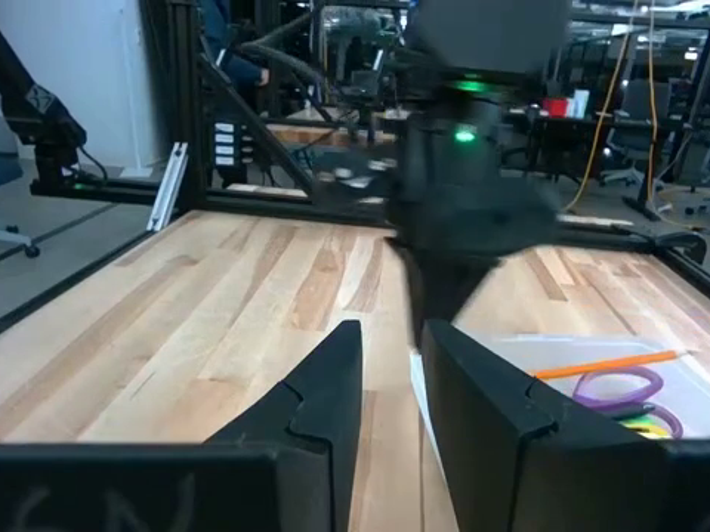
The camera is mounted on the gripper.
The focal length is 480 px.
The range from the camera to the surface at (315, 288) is 54 centimeters.
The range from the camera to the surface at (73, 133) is 79 centimeters.
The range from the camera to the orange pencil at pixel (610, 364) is 41 centimeters.
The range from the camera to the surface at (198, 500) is 3 centimeters.
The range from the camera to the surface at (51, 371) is 37 centimeters.
